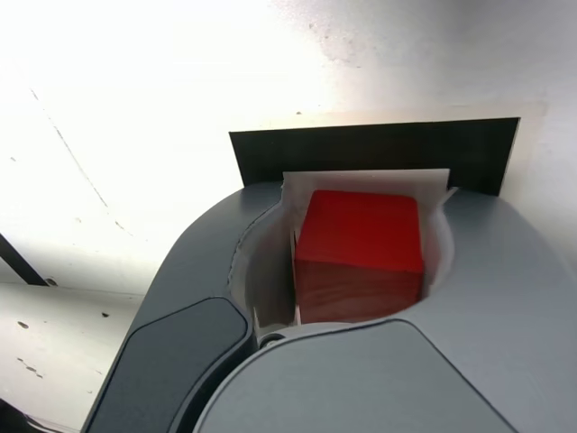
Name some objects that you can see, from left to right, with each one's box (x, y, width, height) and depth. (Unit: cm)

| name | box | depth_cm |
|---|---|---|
| black rectangular strip | [0, 234, 48, 52] | 23.6 |
| black rectangular strip | [230, 118, 289, 78] | 11.8 |

